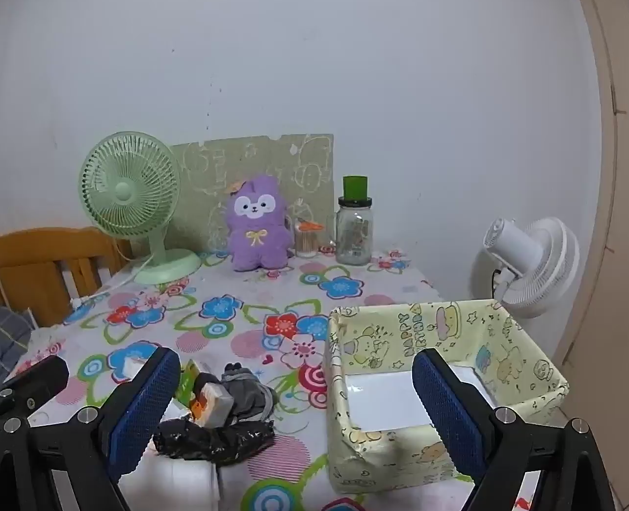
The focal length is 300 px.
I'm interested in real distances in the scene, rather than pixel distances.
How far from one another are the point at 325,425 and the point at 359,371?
0.239ft

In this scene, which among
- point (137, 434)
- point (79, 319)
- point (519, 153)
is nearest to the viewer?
point (137, 434)

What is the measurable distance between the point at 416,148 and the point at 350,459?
0.727 metres

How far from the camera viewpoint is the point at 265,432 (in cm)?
23.4

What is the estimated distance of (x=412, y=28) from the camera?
1.955ft

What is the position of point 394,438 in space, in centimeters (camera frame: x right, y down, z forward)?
(5.0, 10.9, 15.3)

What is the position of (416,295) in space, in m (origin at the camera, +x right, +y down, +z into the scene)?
(0.183, 0.070, 0.516)

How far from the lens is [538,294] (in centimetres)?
58.1

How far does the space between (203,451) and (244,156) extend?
2.099 feet

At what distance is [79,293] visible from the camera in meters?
0.724

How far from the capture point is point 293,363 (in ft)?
1.184

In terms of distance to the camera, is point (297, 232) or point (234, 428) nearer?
point (234, 428)

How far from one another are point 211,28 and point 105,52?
0.309 meters

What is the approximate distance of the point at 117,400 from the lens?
6.5 centimetres

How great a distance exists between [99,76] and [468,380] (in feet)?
3.334

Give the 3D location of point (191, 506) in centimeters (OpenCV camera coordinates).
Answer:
(-9.3, 19.6, 16.0)

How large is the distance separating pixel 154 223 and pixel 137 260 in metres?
0.240

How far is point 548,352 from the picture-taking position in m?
1.034

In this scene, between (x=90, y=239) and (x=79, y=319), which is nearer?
(x=79, y=319)

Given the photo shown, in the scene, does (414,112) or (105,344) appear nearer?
(105,344)

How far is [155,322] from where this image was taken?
0.443 meters

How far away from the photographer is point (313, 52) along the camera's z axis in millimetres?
611

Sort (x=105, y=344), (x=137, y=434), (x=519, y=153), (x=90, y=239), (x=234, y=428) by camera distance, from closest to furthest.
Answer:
1. (x=137, y=434)
2. (x=234, y=428)
3. (x=105, y=344)
4. (x=90, y=239)
5. (x=519, y=153)
